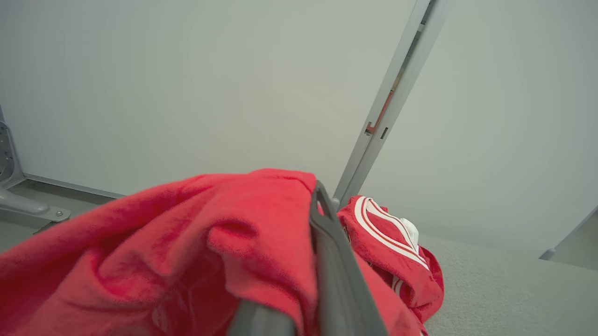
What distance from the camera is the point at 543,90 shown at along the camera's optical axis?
59.0 centimetres

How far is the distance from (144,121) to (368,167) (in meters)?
0.64

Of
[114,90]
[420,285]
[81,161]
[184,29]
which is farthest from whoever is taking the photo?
[81,161]

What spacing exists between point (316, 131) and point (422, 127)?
0.30 m

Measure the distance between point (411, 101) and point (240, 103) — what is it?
45.0 cm

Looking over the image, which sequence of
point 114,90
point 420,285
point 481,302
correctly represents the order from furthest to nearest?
1. point 114,90
2. point 481,302
3. point 420,285

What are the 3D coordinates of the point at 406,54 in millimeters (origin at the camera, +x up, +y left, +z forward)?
(283, -273, 566)

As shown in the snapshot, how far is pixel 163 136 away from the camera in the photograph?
61.9 centimetres

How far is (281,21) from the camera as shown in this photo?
1.670ft

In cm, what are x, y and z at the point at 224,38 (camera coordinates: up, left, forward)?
(29.7, 16.7, 51.8)

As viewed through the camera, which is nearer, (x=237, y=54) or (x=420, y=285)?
(x=420, y=285)

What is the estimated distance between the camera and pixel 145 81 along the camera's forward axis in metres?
0.55

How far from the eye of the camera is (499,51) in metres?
0.55

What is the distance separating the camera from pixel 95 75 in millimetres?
537

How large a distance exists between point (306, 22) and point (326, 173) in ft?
1.31

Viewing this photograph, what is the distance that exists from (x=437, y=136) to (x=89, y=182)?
1.04 meters

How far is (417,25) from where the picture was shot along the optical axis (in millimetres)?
525

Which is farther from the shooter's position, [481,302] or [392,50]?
[392,50]

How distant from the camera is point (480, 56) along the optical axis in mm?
552

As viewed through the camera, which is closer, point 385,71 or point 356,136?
point 385,71

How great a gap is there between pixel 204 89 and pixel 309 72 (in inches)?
10.42

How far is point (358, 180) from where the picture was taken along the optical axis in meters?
0.71

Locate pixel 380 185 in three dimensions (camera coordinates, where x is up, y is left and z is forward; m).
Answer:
(-0.057, -0.261, 0.722)
